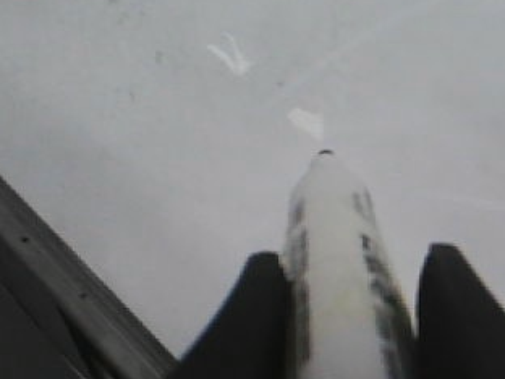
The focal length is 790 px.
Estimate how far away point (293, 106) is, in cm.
29.8
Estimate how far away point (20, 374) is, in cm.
121.0
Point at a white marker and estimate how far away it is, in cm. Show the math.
Pixel: (342, 334)
Opposite edges: (291, 325), (410, 323)
Size in pixels = sqrt((410 - 291)^2 + (325 - 323)^2) = 119 px
True size: about 1.5 cm
Distance from the camera = focal length * true size / size in pixels = 790 * 1.5 / 119 = 10.0 cm
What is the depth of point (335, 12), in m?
0.295
